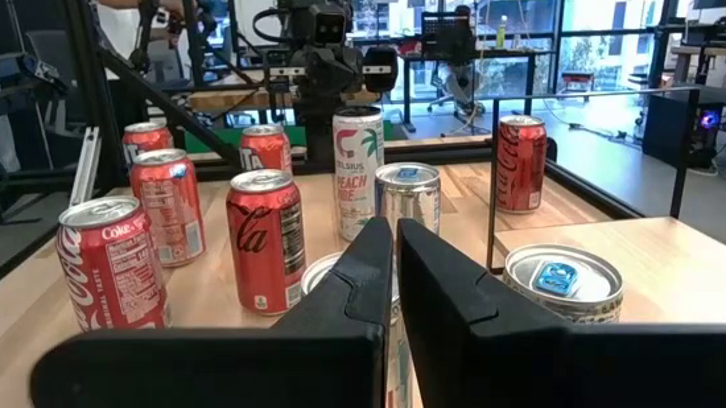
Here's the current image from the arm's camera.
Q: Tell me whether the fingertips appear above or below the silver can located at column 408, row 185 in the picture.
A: The fingertips appear below the silver can located at column 408, row 185 in the picture.
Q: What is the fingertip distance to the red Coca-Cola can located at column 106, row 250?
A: Something like 27.5 centimetres.
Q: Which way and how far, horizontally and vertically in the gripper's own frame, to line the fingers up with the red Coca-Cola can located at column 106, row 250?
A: The gripper should go 19.2 centimetres to the left and 10.4 centimetres down.
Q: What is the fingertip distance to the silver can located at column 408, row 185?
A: Something like 21.1 centimetres.
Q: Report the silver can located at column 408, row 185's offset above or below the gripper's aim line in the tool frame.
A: The up/down offset of the silver can located at column 408, row 185 from the tool axis, in the gripper's frame, is 6.8 centimetres down.
